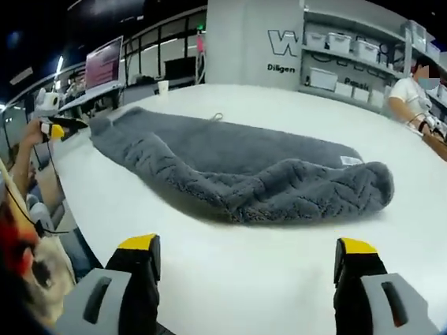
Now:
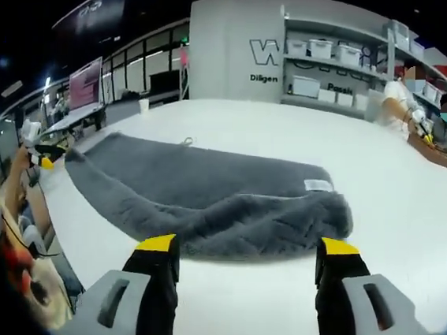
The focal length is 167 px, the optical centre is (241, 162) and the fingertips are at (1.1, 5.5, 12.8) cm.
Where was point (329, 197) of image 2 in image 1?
[373, 164]
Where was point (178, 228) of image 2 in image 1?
[232, 192]
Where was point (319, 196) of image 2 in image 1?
[363, 165]
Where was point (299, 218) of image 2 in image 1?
[352, 180]
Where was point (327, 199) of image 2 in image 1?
[372, 165]
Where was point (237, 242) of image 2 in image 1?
[299, 203]
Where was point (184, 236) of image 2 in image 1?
[239, 201]
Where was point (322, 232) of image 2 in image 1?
[370, 195]
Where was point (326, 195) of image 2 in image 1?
[370, 164]
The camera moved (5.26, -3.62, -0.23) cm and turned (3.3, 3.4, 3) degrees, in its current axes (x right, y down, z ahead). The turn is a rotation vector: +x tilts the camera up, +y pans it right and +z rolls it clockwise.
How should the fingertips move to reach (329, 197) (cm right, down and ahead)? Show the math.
Match in image 1: (373, 164)
Lens distortion: too large to triangulate
Depth by eye ≈ 16.4 cm
Right of the camera ≈ 9.8 cm
Down from the camera ≈ 3.8 cm
From the fingertips = (right, down, depth) - fingertips = (9.8, 3.8, 16.4) - (1.1, 5.5, 12.8) = (8.7, -1.7, 3.6) cm
Would the fingertips close on that exact spot? no
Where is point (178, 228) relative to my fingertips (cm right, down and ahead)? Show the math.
Match in image 1: (232, 192)
Lens distortion: too large to triangulate
Depth by eye ≈ 17.0 cm
Right of the camera ≈ -7.2 cm
Down from the camera ≈ 7.5 cm
From the fingertips = (right, down, depth) - fingertips = (-7.2, 7.5, 17.0) - (1.1, 5.5, 12.8) = (-8.3, 2.0, 4.2) cm
Would the fingertips close on that exact spot? no
